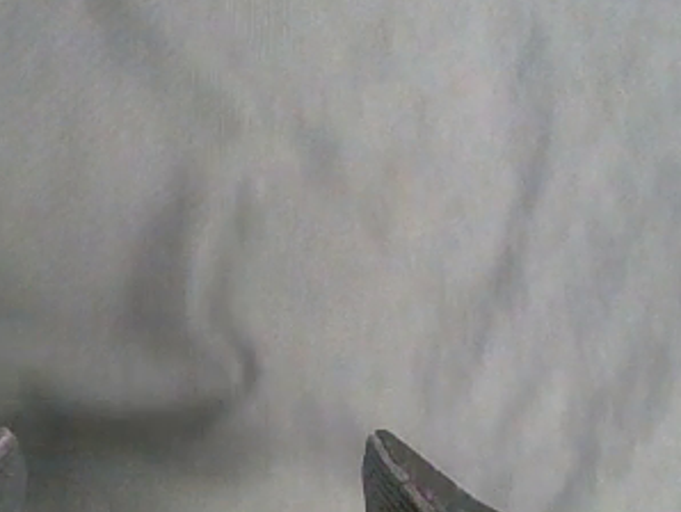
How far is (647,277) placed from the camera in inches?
8.48

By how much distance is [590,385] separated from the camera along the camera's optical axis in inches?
8.39

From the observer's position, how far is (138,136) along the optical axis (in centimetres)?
15.4

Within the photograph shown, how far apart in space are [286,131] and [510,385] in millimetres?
78

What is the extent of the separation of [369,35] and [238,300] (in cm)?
5.5

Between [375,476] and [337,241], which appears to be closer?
[375,476]

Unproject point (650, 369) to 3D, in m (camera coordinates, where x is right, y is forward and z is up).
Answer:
(0.073, 0.221, -0.027)

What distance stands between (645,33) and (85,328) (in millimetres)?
132

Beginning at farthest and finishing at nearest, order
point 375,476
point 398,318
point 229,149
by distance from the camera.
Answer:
point 398,318 → point 229,149 → point 375,476

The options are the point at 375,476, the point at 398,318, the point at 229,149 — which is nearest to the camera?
the point at 375,476

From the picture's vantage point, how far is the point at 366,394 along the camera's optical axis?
0.607ft

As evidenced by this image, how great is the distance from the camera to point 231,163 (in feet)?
0.533

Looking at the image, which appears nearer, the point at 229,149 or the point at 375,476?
the point at 375,476

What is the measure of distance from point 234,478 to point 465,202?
73mm

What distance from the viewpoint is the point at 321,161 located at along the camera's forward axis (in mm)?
171

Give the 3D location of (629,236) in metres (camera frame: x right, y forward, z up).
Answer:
(0.064, 0.210, 0.004)

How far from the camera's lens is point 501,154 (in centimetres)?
19.0

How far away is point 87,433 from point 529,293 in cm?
9.9

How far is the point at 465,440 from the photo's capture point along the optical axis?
19.9 centimetres

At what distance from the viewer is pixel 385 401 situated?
7.37 inches

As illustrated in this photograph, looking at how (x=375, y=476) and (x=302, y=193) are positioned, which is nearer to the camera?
(x=375, y=476)

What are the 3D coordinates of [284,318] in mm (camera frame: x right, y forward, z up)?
(-11, 173, -12)

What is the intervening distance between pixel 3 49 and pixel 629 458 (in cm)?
17.0
